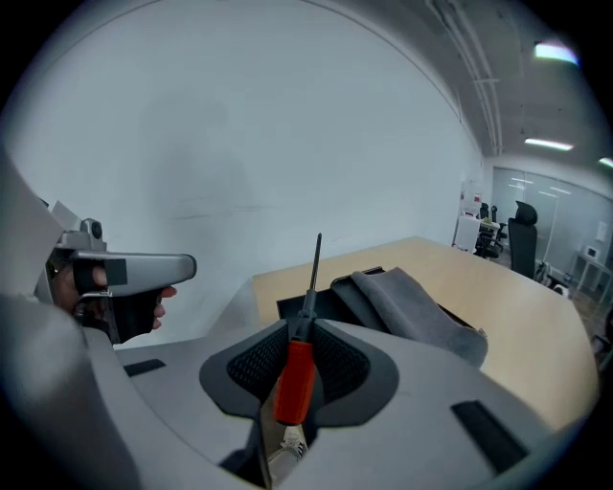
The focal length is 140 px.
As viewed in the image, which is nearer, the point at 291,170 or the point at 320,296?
the point at 320,296

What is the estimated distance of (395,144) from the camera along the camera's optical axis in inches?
21.83

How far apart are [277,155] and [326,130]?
20.2 cm

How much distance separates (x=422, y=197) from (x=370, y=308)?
0.95 meters

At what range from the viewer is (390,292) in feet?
0.74

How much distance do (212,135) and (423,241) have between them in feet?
3.48

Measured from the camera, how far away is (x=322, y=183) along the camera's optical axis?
0.47m

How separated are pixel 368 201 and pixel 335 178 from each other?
19.3 centimetres

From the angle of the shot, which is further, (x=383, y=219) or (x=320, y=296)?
(x=383, y=219)

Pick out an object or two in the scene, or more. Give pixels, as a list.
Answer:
- screwdriver [296,378]
- black drawer box [298,306]

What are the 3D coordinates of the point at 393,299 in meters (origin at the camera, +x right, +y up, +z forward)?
(0.144, -0.088, 0.211)

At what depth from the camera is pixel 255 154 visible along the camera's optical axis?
0.36 meters

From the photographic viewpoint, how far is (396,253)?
0.57m

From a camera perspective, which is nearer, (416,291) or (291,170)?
(416,291)

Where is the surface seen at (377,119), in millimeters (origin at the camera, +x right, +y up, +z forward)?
(317, 562, 479)

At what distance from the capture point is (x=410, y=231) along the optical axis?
79.0 cm

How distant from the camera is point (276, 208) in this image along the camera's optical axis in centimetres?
43.3

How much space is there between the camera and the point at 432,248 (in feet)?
1.96
